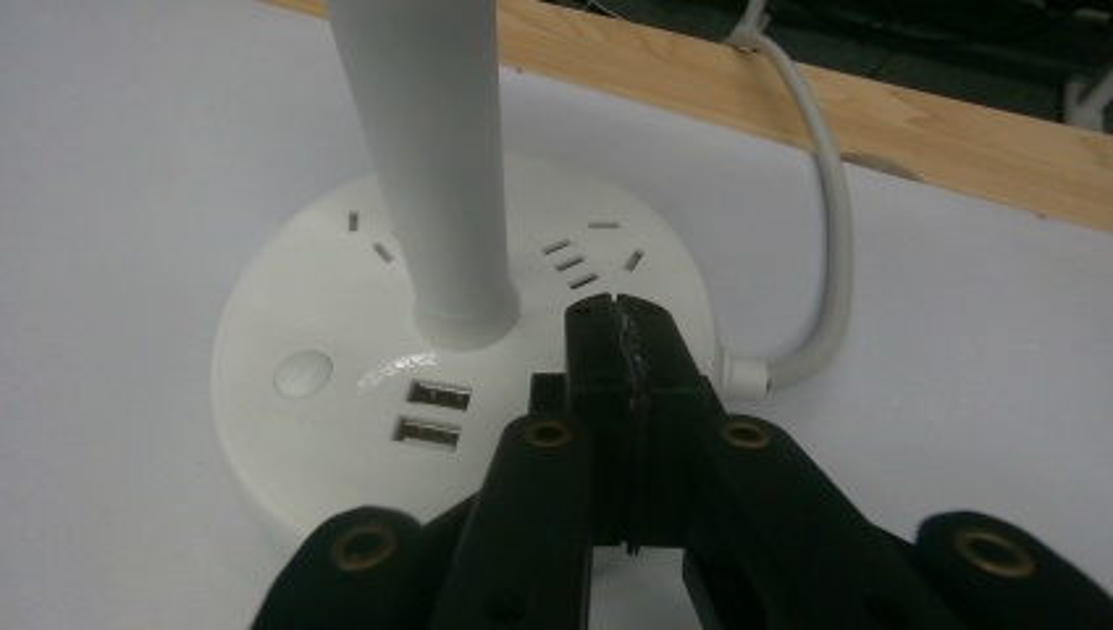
> Suppose the image is mirrored so that its top and bottom trade places. Is the round button located at (300, 376) then on the left or right side?
a. left
b. right
a
> Pushing it away from the image centre, which direction does the round button located at (300, 376) go: left or right?
a. left
b. right
a
